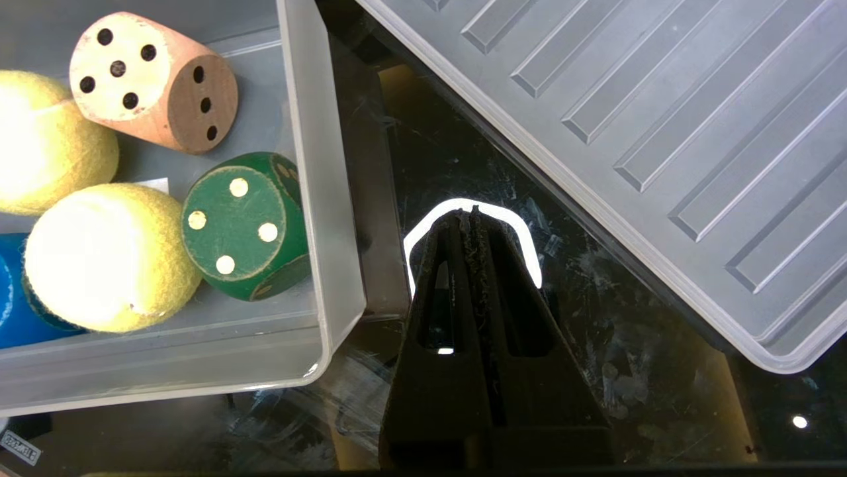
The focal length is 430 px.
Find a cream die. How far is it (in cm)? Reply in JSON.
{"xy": [149, 83], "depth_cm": 17.2}
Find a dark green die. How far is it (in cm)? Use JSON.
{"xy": [245, 225], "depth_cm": 16.3}
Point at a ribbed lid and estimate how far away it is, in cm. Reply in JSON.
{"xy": [635, 126], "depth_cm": 18.7}
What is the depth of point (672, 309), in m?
0.187
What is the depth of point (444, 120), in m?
0.208
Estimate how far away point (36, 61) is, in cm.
21.6
